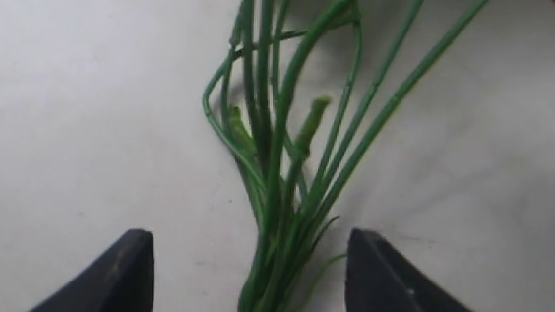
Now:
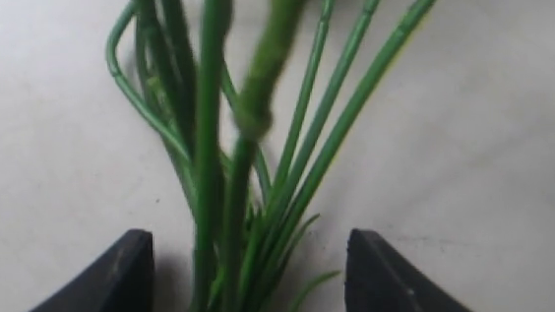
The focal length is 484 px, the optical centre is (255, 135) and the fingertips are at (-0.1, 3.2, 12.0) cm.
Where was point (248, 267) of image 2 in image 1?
[290, 246]
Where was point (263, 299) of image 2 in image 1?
[298, 267]
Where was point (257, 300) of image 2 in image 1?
[294, 266]
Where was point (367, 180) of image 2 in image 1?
[377, 193]
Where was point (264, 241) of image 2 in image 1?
[300, 230]
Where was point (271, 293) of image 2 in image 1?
[304, 265]
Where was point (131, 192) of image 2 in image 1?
[212, 194]
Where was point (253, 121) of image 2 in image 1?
[301, 155]
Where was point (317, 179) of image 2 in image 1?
[337, 192]
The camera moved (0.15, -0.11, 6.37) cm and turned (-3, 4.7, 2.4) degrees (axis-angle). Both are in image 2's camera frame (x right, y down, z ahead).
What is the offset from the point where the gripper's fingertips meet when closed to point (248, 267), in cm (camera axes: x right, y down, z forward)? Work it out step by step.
In image 1: (290, 246)
Lens distortion: small
With the camera's turn undone = (290, 246) rotated by (3, -4.7, -2.4) degrees = (254, 219)
Disparity in y = 219 - 267 = -48 px
Pixels from centre = 219 - 135 = 84 px
Depth = (focal length × move down - pixels from centre × move ahead) / disparity = (484 × (-0.11) - 84 × 6.37) / (-48) = (-53.24 - 535.08) / (-48) = -588.32 / (-48) = 12.3 cm
Right of the camera = (x - centre x) × depth / focal length = (248 - 255) × 12.3 / 484 = -0.2 cm
Down from the camera = (y - centre y) × depth / focal length = (267 - 135) × 12.3 / 484 = 3.4 cm
Offset = (right, down, depth) - fingertips = (-0.2, 3.4, 12.3) - (-0.1, 3.2, 12.0) = (-0.1, 0.2, 0.3) cm
If I closed now, would that point be between the fingertips? yes
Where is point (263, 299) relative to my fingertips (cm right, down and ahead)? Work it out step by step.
In image 1: (298, 267)
Lens distortion: small
With the camera's turn undone = (298, 267) rotated by (3, -4.7, -2.4) degrees = (263, 239)
Disparity in y = 239 - 299 = -60 px
Pixels from centre = 239 - 135 = 104 px
Depth = (focal length × move down - pixels from centre × move ahead) / disparity = (484 × (-0.11) - 104 × 6.37) / (-60) = (-53.24 - 662.48) / (-60) = -715.72 / (-60) = 11.9 cm
Right of the camera = (x - centre x) × depth / focal length = (263 - 255) × 11.9 / 484 = 0.2 cm
Down from the camera = (y - centre y) × depth / focal length = (299 - 135) × 11.9 / 484 = 4.0 cm
Offset = (right, down, depth) - fingertips = (0.2, 4.0, 11.9) - (-0.1, 3.2, 12.0) = (0.3, 0.8, -0.1) cm
If I closed now, would that point be between the fingertips? yes
